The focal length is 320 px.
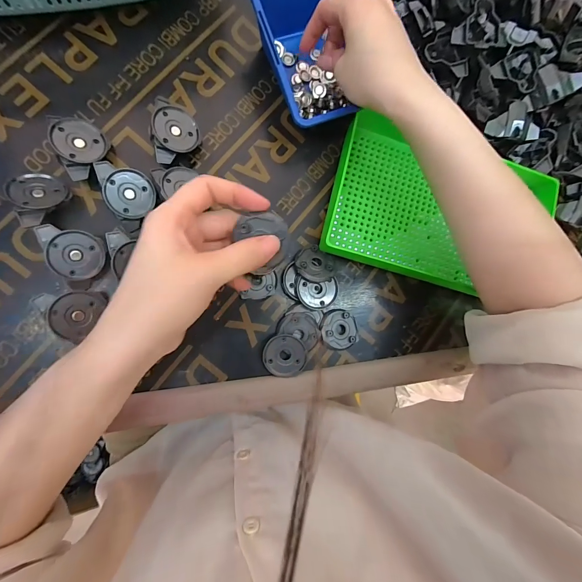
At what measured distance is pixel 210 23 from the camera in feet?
1.074

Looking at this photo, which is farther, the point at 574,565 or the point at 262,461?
the point at 262,461

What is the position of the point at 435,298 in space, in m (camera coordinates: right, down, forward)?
(0.163, 0.008, 0.357)

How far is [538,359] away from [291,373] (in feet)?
0.652

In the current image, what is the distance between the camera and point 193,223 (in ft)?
0.674

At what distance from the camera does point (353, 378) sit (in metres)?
0.329

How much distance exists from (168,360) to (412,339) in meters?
0.254

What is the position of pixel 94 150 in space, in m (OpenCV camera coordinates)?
(-0.178, -0.128, 0.286)

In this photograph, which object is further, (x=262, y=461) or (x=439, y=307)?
(x=439, y=307)

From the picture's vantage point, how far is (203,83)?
0.324 meters

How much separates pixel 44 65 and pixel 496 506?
0.504m

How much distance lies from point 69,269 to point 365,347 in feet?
0.946

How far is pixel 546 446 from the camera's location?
0.203 meters

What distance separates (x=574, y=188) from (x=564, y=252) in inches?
10.17

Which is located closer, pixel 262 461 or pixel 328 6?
pixel 328 6

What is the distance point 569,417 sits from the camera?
7.90 inches

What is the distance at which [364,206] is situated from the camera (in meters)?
0.335

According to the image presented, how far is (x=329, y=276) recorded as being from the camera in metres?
0.315

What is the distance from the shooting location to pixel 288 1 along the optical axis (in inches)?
12.87

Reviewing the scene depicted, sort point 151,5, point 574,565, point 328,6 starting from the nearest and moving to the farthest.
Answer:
point 574,565 → point 328,6 → point 151,5

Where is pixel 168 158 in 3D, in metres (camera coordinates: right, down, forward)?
(-0.115, -0.124, 0.296)

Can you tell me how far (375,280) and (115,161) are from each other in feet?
0.949

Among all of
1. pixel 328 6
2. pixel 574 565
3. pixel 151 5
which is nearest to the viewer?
pixel 574 565
